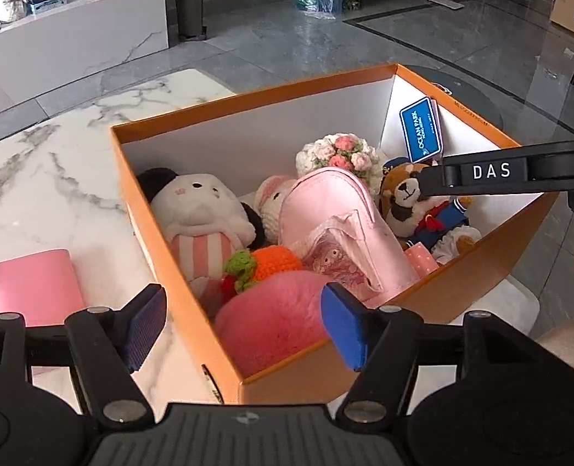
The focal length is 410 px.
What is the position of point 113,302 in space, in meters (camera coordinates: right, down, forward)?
(-0.136, 0.058, 0.303)

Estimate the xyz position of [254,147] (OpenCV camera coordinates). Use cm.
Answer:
(-2.8, -7.5, 35.5)

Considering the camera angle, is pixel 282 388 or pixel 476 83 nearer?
pixel 282 388

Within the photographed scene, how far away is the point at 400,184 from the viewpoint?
0.345 metres

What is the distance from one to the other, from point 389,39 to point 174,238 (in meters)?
1.926

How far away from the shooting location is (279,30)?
178.4 cm

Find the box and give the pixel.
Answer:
(185, 302)

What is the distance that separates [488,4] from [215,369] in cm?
383.3

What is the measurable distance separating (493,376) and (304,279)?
0.154 metres

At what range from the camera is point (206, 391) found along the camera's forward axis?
26.2 cm

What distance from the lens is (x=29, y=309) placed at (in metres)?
0.262

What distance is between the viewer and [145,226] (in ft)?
0.803

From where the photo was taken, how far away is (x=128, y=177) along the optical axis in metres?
0.248

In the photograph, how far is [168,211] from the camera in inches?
11.03

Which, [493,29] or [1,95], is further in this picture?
[493,29]

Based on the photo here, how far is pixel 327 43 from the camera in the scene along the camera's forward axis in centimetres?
171.3

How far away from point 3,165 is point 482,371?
1.686 feet

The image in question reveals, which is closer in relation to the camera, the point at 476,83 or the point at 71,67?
the point at 71,67
